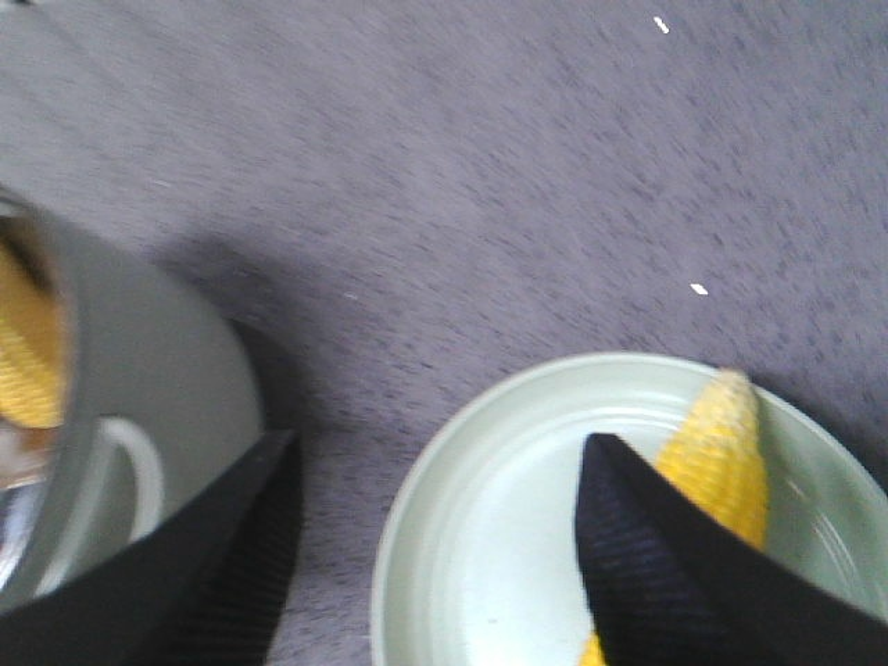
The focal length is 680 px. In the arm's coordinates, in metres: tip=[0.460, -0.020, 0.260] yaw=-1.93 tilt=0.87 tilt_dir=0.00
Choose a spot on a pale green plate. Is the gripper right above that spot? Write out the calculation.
Pale green plate: pixel (476, 579)
Going straight down, the gripper lands at: (612, 565)
Error right in the image ≈ -0.056 m
Error up in the image ≈ -0.004 m
Image right, in the arm's axes = (cos(yaw), sin(yaw)) = (cos(-1.93), sin(-1.93)) = (-0.352, -0.936)
Image up, in the arm's axes = (-sin(yaw), cos(yaw)) = (0.936, -0.352)
Move = error right * image right + error up * image up = -0.056 * (-0.352, -0.936) + (-0.004) * (0.936, -0.352) = (0.016, 0.054) m
New position = tip + move = (0.460, -0.020) + (0.016, 0.054) = (0.476, 0.034) m
Distance to move = sqrt(0.016^2 + 0.054^2) = 0.056 m
Lined up (within 0.02 m)? 0.056 >= 0.02, so no
